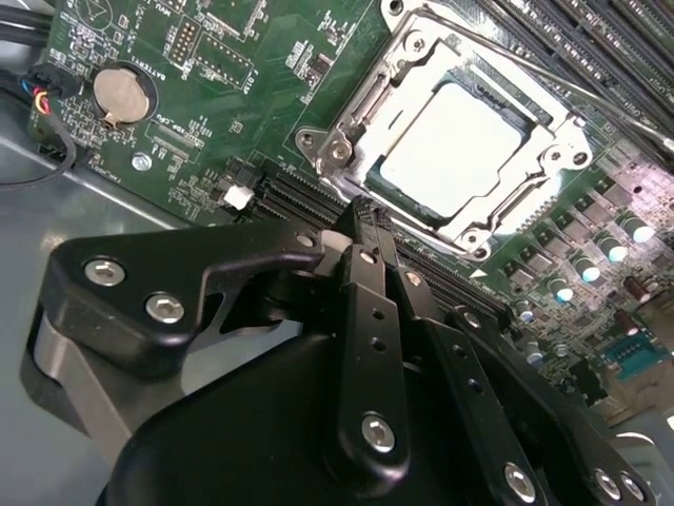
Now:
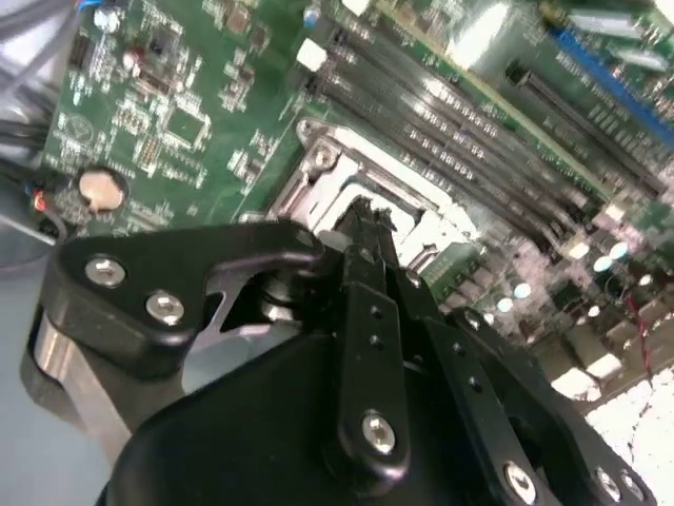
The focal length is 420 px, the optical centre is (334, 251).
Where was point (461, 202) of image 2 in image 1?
[580, 114]
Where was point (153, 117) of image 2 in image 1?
out of view
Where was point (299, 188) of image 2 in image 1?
[381, 89]
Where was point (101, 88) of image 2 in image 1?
out of view
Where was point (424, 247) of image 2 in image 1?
[527, 175]
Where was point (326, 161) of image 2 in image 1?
[419, 50]
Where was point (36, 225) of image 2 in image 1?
[37, 144]
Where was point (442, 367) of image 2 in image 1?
on the gripper
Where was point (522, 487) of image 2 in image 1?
on the gripper
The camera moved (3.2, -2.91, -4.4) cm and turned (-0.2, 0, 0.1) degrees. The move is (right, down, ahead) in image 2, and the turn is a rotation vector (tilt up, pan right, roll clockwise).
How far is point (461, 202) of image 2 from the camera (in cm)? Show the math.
Same point in image 1: (580, 114)
Lens distortion: small
Without the rotation = (580, 114) rotated by (0.2, 0, -0.1) degrees = (580, 112)
Disparity in x = 580 - 461 = 119 px
Pixels from centre = 580 - 334 = 246 px
Depth = (focal length × move right - pixels from centre × move ahead) / disparity = (420 × 3.2 - 246 × (-4.4)) / 119 = (1344 - (-1082.4)) / 119 = 2426.4 / 119 = 20.4 cm
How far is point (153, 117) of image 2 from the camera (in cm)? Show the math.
Same point in image 1: out of view, so can't triangulate
Depth ≈ 18.2 cm
